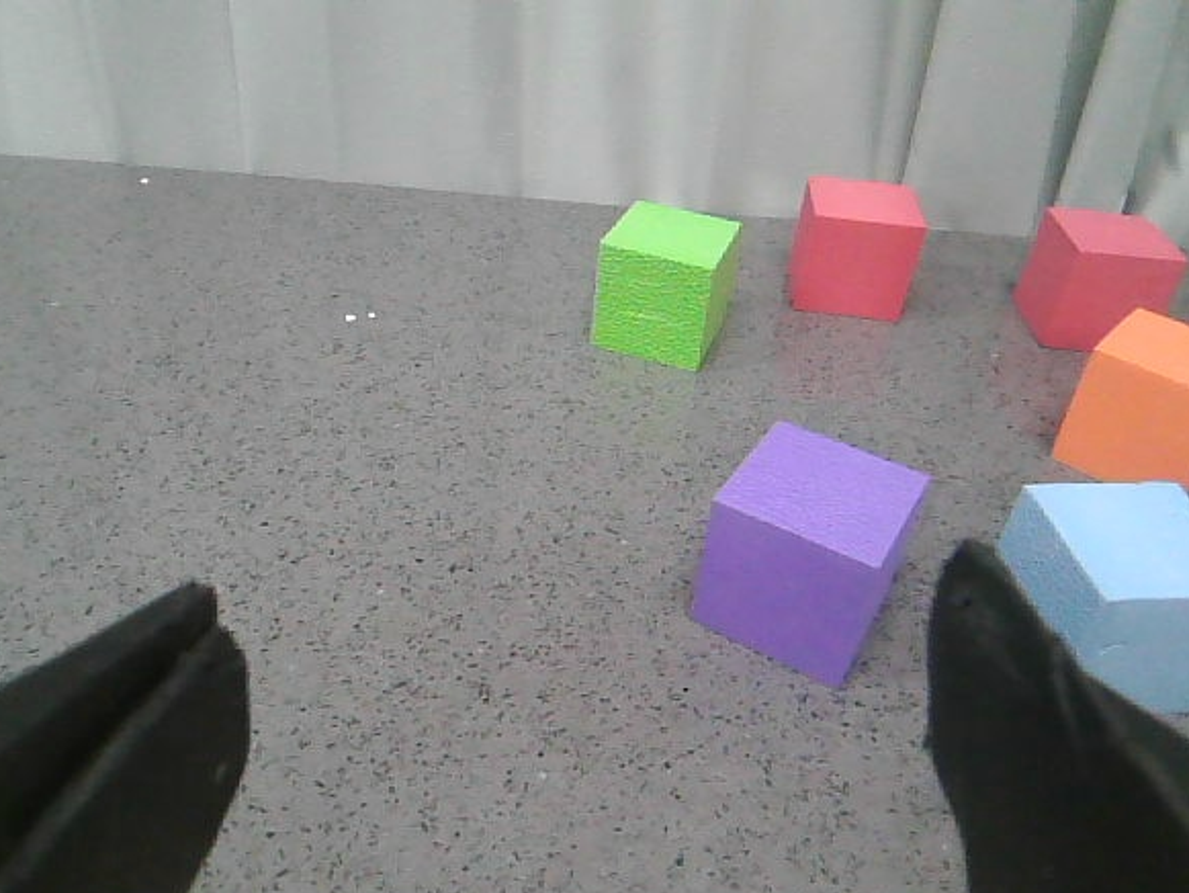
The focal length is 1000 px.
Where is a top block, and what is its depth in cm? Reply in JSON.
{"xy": [1099, 265], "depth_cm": 54.8}
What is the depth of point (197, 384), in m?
0.481
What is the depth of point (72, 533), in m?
0.392
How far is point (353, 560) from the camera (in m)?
0.392
